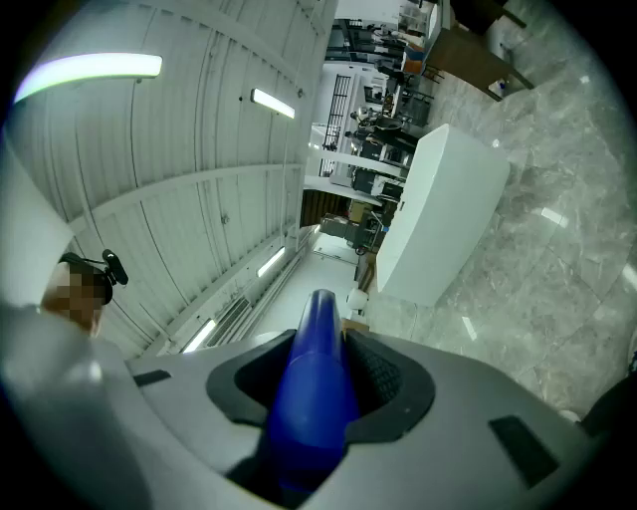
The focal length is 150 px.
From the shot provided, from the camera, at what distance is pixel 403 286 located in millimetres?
1222

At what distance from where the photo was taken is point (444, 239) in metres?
0.927

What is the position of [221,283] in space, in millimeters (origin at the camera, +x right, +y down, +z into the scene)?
(-1665, 472, 2245)

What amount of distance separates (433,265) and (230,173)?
258.8 centimetres

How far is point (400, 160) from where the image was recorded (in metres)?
3.029

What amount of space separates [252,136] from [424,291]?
10.272 feet

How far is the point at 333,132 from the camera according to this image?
607.2 cm

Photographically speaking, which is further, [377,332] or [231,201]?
[377,332]

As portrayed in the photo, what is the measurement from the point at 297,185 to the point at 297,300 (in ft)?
10.493

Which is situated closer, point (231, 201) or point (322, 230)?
point (231, 201)

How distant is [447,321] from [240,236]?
3129mm

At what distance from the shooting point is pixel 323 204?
4810mm

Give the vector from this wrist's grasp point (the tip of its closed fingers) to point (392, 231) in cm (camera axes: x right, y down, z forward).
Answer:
(79.5, -31.3, 142.6)

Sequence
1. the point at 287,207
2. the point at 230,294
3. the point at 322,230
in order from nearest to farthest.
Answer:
the point at 230,294, the point at 287,207, the point at 322,230

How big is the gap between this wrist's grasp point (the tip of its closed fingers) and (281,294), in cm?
437.4

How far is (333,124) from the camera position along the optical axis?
5.848m

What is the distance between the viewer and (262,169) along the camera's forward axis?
2.344 metres

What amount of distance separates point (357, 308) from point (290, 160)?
428.2 cm

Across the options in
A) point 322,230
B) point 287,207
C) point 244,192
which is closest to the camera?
point 244,192

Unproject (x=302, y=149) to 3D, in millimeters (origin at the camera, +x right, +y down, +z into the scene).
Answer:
(-467, -2711, 3380)

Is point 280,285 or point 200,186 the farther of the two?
point 280,285

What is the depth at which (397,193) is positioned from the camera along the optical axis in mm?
2888

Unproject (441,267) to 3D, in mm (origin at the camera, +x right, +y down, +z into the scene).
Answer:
(991, 98, 1032)

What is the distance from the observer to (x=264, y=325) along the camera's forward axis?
3.381m

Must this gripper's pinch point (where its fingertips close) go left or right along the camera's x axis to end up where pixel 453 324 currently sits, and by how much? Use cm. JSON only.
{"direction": "right", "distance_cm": 103.3}

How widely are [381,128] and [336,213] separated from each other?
3.058 metres

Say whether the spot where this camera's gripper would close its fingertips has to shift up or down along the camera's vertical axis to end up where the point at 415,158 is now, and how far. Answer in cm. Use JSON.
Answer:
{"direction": "up", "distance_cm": 102.6}
